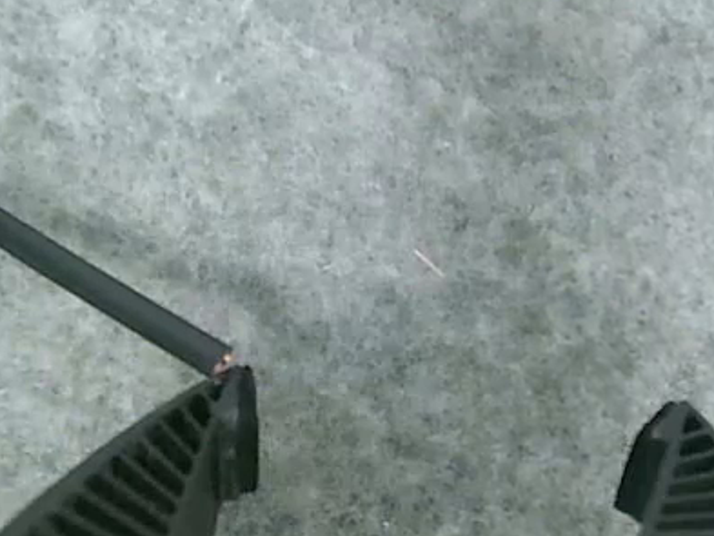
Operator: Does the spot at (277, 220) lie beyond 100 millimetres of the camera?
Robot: Yes.
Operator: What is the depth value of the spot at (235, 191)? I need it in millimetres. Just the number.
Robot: 150
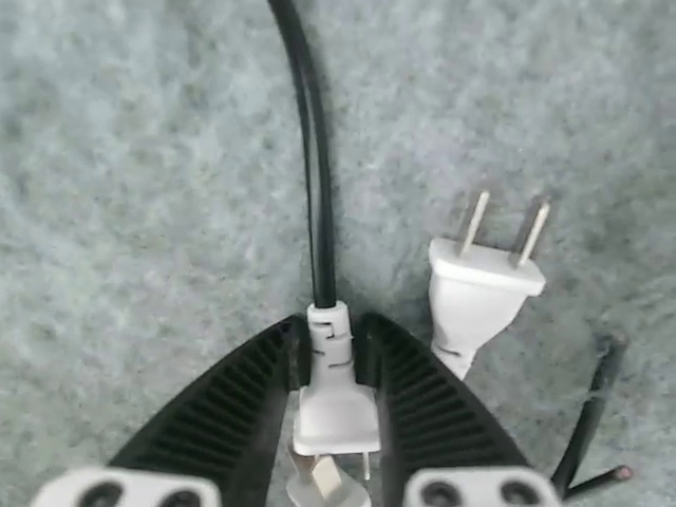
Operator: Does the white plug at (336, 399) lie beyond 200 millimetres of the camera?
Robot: No.
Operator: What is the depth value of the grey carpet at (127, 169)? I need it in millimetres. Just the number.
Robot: 104
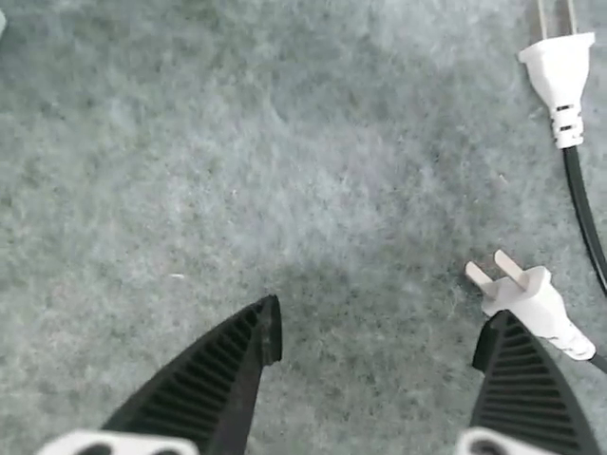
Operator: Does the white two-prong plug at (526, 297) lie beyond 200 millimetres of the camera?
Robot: No.
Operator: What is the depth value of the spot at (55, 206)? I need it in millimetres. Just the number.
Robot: 134
